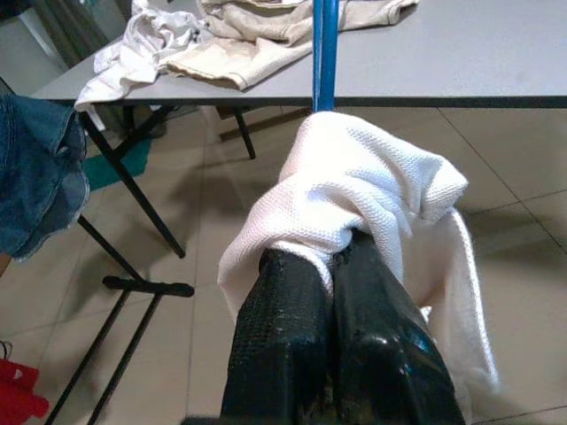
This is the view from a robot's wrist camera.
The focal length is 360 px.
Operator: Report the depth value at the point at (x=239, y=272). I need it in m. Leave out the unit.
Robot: 0.086
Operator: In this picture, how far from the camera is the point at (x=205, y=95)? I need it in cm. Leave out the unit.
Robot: 59.4
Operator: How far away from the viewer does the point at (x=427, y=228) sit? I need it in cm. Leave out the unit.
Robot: 10.0
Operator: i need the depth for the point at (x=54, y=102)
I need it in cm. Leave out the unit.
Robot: 76.3
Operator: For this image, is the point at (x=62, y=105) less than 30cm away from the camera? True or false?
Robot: False
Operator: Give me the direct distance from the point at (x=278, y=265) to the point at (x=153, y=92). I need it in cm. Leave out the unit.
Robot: 67.8
